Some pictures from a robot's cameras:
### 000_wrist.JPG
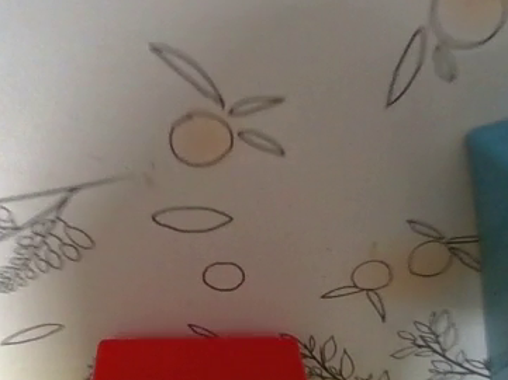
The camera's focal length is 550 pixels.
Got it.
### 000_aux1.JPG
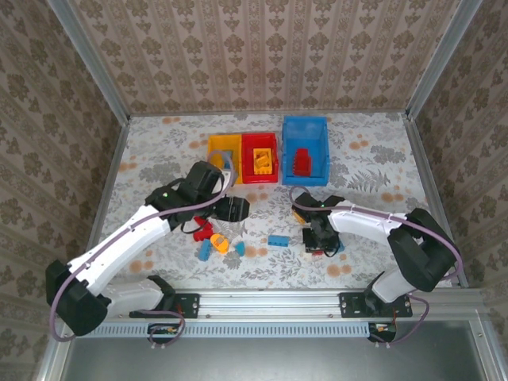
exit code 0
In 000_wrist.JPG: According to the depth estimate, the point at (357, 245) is 0.085 m from the camera.
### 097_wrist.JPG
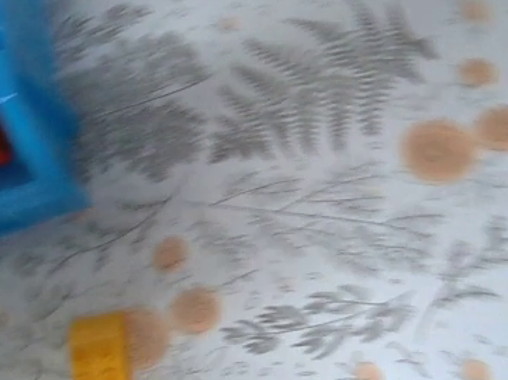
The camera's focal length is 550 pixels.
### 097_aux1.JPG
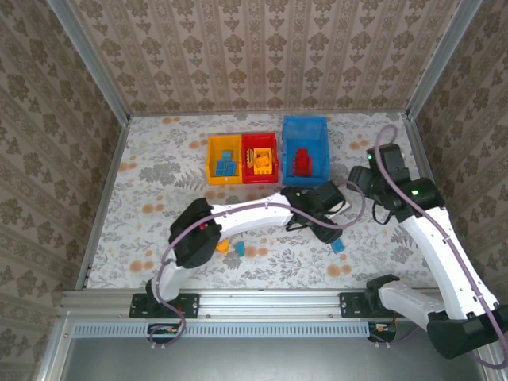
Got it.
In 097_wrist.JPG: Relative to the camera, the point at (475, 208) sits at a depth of 0.340 m.
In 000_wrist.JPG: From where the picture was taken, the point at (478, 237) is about 0.086 m away.
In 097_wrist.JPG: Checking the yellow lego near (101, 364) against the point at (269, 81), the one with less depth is the yellow lego near (101, 364).
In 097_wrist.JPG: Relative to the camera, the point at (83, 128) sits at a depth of 0.365 m.
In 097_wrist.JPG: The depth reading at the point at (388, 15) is 0.374 m.
